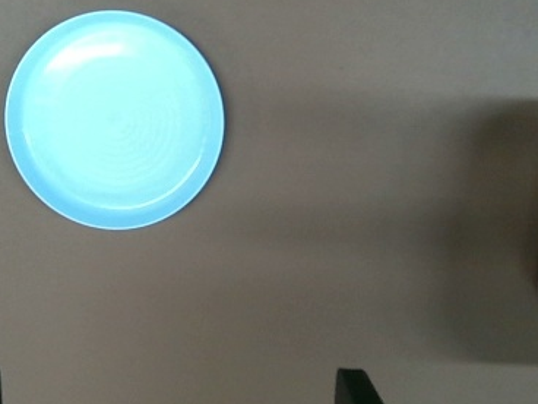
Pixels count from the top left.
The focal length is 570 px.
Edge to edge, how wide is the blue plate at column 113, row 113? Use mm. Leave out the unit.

185

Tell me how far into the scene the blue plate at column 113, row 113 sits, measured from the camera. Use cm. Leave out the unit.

49.2

